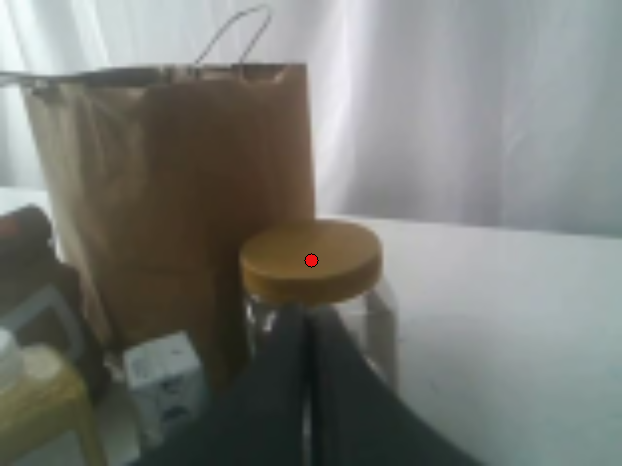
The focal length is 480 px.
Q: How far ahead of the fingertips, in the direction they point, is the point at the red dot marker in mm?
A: ~167 mm
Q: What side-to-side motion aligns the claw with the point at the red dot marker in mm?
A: Right 4 mm
